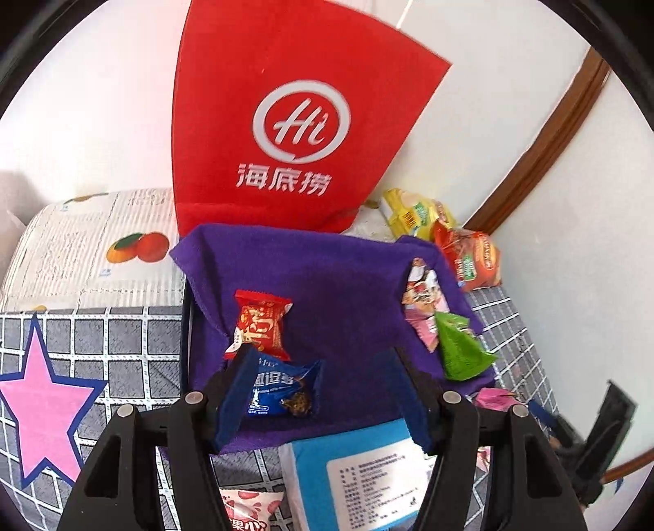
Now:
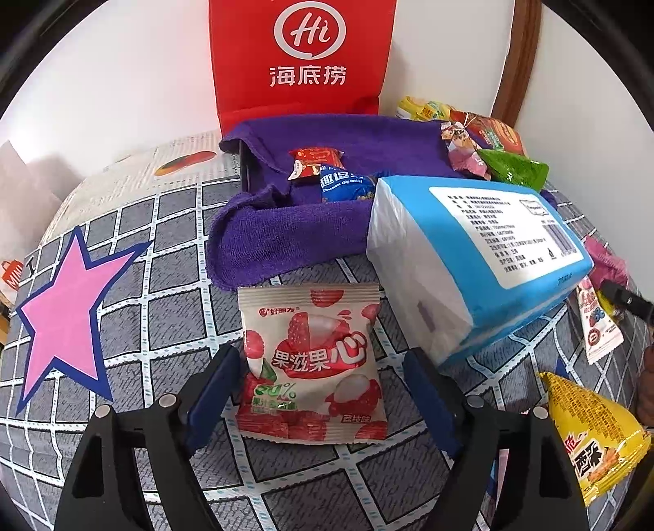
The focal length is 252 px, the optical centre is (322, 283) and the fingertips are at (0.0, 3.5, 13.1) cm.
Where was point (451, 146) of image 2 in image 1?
[409, 306]
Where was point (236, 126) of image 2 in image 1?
[188, 236]
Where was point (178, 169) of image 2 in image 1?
[129, 259]
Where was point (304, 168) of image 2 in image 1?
[244, 342]
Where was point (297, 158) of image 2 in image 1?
[239, 324]
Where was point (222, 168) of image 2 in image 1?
[170, 286]
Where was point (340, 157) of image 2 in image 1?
[284, 321]
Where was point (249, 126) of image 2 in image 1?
[202, 244]
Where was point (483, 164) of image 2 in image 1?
[434, 332]
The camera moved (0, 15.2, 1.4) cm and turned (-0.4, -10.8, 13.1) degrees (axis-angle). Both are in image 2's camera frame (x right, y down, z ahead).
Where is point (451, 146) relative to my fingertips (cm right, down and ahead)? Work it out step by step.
In image 1: (409, 306)
Lens distortion: too large to triangulate
Depth by eye ~ 22.9 cm
Right of the camera ~ 14.7 cm
Down from the camera ~ -15.6 cm
Offset = (right, down, depth) - fingertips = (14.7, -15.6, 22.9) - (0.0, 3.5, 13.1) = (14.7, -19.1, 9.8) cm
Between the fingers? no
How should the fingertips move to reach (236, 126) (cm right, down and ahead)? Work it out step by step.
In image 1: (188, 236)
Lens distortion: too large to triangulate
Depth by eye ~ 22.6 cm
Right of the camera ~ -9.5 cm
Down from the camera ~ -17.3 cm
Offset = (right, down, depth) - fingertips = (-9.5, -17.3, 22.6) - (0.0, 3.5, 13.1) = (-9.5, -20.8, 9.5) cm
Between the fingers? no
